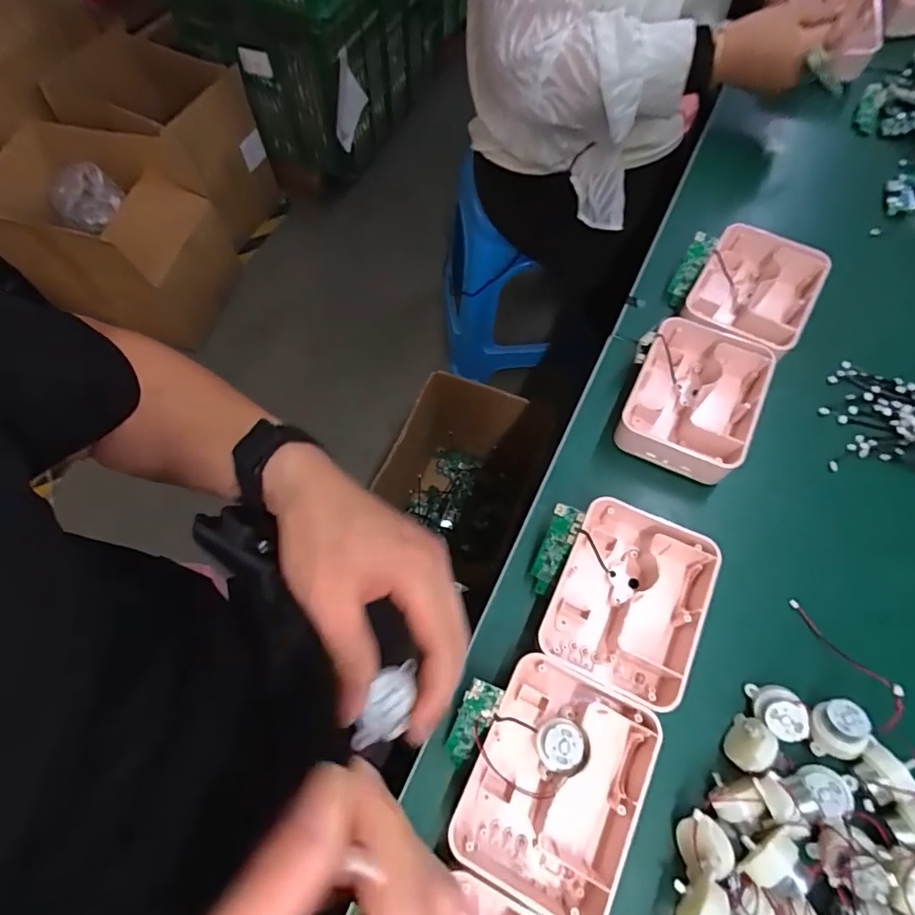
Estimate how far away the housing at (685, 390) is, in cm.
45.9
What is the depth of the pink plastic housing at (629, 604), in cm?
38.2
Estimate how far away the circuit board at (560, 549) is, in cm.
40.1
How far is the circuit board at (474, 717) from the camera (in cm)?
34.8
